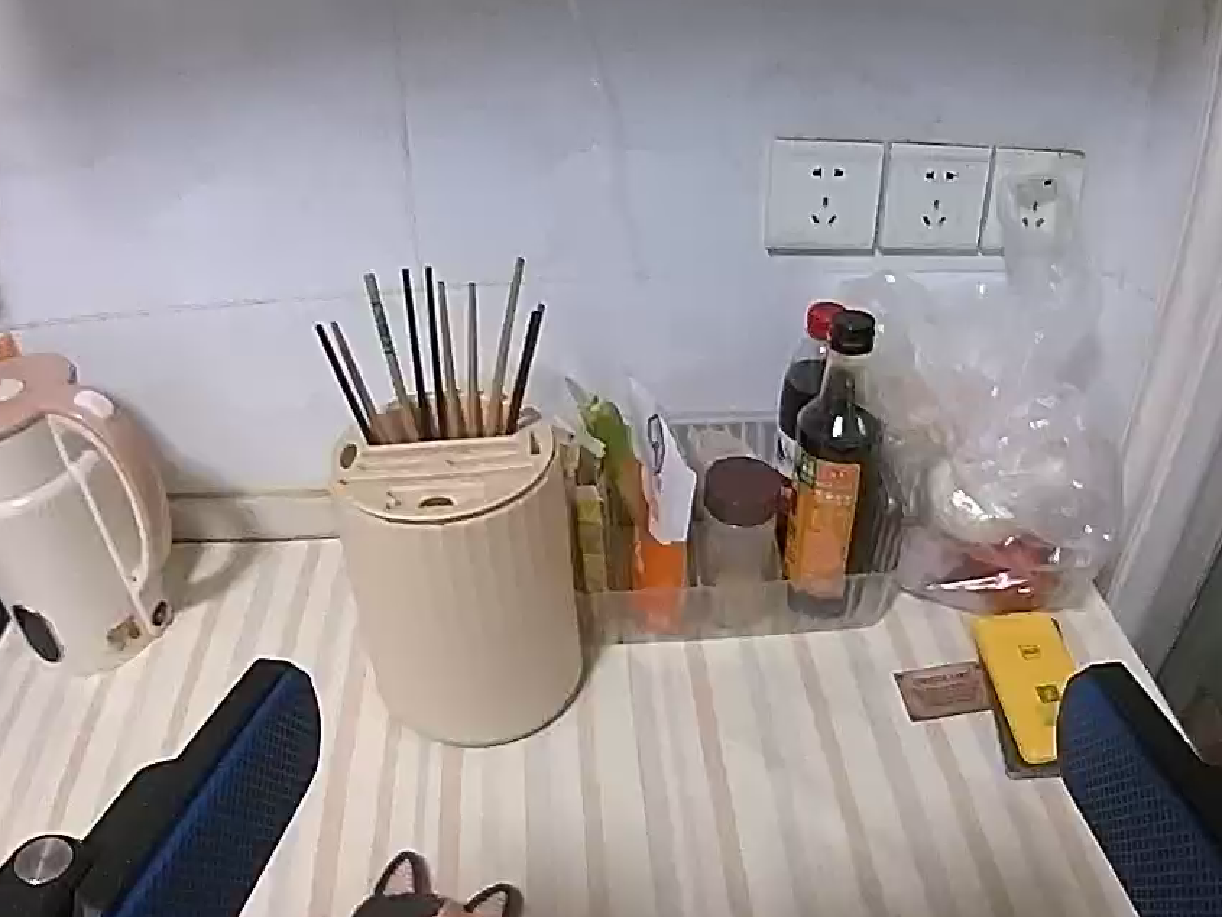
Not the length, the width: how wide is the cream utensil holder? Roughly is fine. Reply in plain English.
Approximately 139 millimeters.
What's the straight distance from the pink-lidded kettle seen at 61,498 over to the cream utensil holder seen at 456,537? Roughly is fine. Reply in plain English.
Roughly 332 millimeters in a straight line.
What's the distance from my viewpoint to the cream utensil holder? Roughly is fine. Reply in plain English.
Estimated at 484 millimeters.
